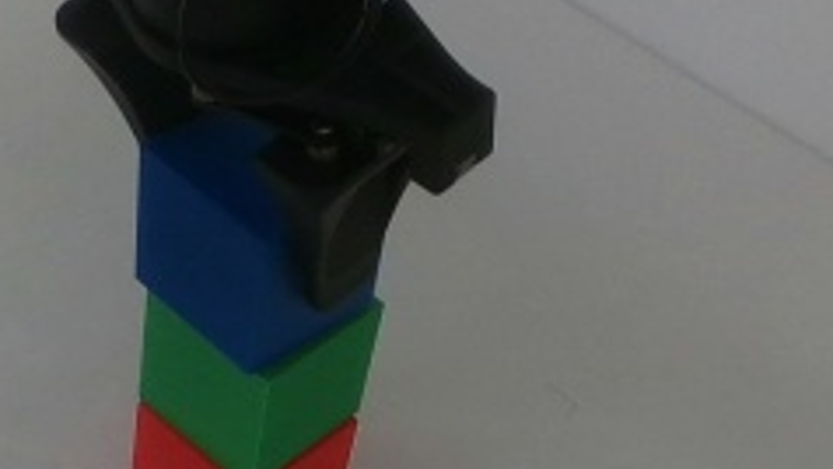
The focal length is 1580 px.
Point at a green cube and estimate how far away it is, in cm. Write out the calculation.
Location: (250, 418)
Edge pixels: (141, 390), (361, 396)
Size in the image = √((361 − 141)² + (396 − 390)²) = 220 px
Physical size ≈ 6.7 cm
Depth = focal length × physical size ÷ size in the image = 1580 × 6.7 ÷ 220 = 48.1 cm
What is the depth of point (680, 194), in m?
0.677
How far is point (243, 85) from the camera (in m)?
0.350
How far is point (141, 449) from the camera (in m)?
0.505
